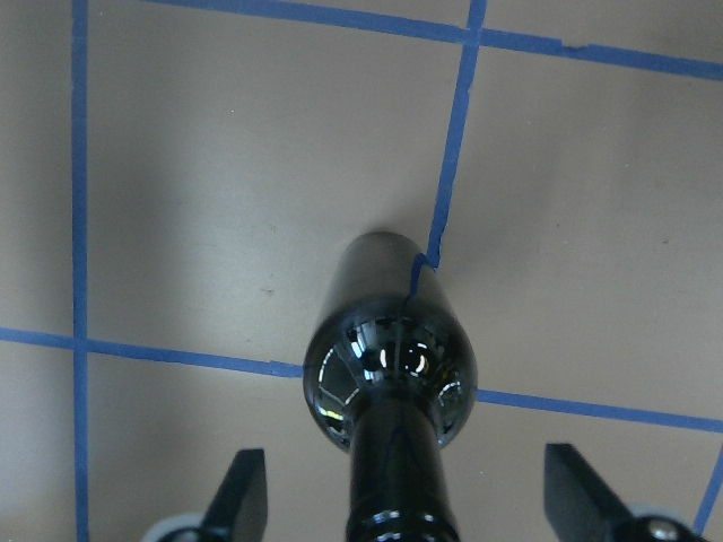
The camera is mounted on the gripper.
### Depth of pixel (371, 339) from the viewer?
about 19.9 cm

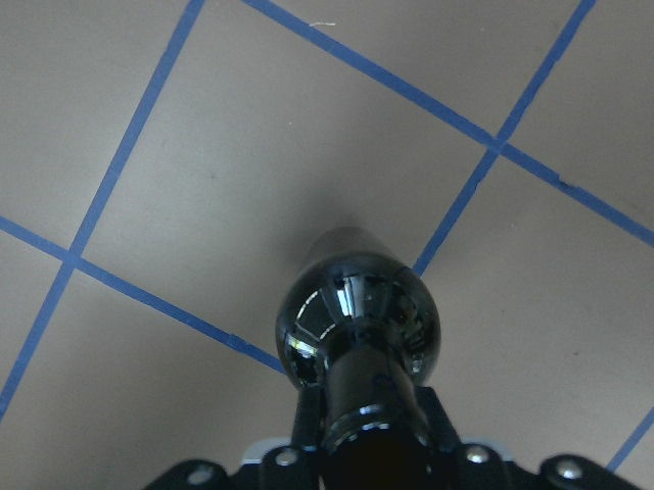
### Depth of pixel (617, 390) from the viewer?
about 39.8 cm

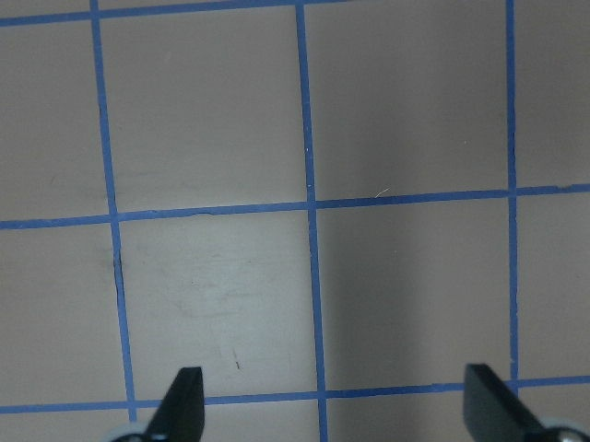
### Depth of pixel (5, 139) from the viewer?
about 51.1 cm

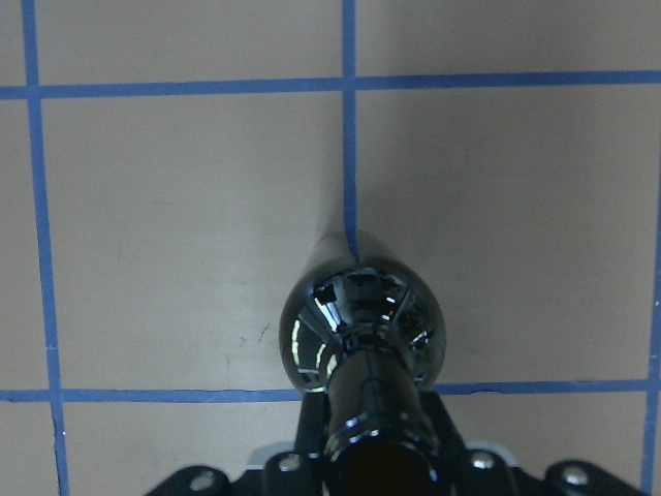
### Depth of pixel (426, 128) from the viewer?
about 36.2 cm

